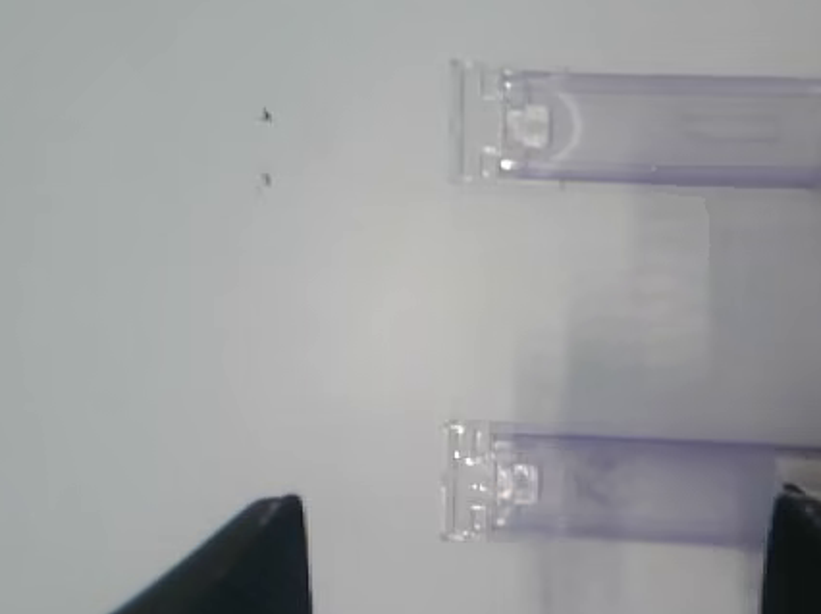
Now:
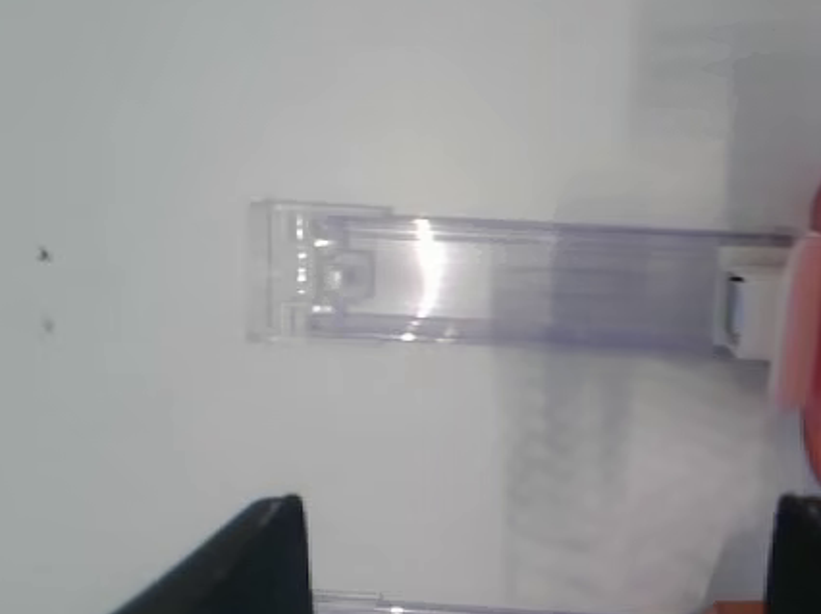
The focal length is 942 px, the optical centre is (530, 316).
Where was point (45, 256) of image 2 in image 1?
[266, 118]
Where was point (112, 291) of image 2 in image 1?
[322, 148]
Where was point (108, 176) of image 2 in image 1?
[324, 47]
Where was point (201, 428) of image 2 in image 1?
[395, 270]
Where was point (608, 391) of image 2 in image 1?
[760, 224]
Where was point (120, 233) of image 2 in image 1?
[332, 97]
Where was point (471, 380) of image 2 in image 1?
[638, 218]
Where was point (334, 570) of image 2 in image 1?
[512, 400]
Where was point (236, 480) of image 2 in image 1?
[425, 317]
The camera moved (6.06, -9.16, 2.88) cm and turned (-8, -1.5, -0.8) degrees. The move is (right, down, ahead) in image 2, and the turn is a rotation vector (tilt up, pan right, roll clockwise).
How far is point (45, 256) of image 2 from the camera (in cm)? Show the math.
Match in image 1: (266, 118)
Lens distortion: small
With the camera's turn undone = (266, 118) rotated by (8, 1.5, 0.8) degrees = (286, -26)
Disparity in y = -26 - 256 = -282 px
Pixels from centre = -26 - 316 = -342 px
Depth = (focal length × move down - pixels from centre × move ahead) / disparity = (942 × (-9.16) - (-342) × 2.88) / (-282) = (-8628.72 - (-984.96)) / (-282) = -7643.76 / (-282) = 27.1 cm
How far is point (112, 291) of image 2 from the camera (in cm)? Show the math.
Match in image 1: (322, 148)
Lens distortion: small
With the camera's turn undone = (322, 148) rotated by (8, 1.5, 0.8) degrees = (344, 6)
Disparity in y = 6 - 291 = -285 px
Pixels from centre = 6 - 316 = -310 px
Depth = (focal length × move down - pixels from centre × move ahead) / disparity = (942 × (-9.16) - (-310) × 2.88) / (-285) = (-8628.72 - (-892.8)) / (-285) = -7735.92 / (-285) = 27.1 cm
